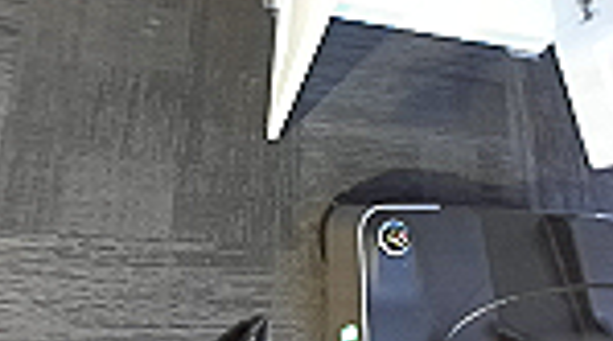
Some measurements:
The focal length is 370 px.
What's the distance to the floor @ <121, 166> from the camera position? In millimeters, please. I'd say 777 mm.
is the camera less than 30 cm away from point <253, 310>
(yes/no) No
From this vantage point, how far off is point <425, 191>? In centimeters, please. Looks like 91.4 cm.
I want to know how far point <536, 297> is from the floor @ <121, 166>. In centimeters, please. Roughly 83.6 cm.
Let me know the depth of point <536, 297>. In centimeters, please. It's 62.7 cm away.
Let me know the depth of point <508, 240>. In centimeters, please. It's roughly 67.4 cm from the lens.
